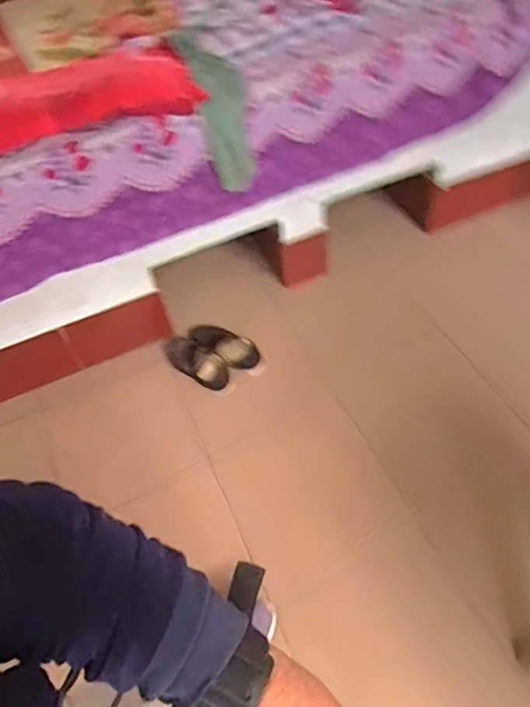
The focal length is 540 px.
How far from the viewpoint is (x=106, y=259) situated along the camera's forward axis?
1.410 m

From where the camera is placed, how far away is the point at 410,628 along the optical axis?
1.110 m

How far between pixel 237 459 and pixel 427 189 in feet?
3.346

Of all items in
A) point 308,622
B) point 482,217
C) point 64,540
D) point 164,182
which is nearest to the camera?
point 64,540

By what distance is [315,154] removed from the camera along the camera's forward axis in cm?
144.6

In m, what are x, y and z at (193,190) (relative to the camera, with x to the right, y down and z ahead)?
(-0.180, -0.411, 1.363)

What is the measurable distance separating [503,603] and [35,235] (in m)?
1.308

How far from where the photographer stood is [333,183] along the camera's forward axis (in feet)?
5.068

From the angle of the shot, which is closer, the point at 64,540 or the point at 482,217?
the point at 64,540

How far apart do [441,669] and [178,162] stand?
4.044 feet

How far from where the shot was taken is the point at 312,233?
164.5cm

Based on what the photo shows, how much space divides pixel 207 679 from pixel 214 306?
1.443 meters

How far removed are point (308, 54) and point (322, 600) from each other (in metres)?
1.251

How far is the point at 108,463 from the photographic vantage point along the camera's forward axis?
4.852 ft

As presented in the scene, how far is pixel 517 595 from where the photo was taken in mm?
1099

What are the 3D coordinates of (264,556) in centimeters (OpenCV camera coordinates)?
(-0.1, 47.8, 126.8)

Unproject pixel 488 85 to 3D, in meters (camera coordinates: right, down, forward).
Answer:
(0.620, -0.745, 1.497)

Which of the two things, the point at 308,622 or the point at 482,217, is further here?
the point at 482,217

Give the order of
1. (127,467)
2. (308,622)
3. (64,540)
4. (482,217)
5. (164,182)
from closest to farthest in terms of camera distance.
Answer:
(64,540) → (308,622) → (164,182) → (127,467) → (482,217)

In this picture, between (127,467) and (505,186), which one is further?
(505,186)

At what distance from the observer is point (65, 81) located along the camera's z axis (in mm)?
1213

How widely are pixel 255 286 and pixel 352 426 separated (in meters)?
0.596

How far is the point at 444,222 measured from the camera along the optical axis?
1.853 metres
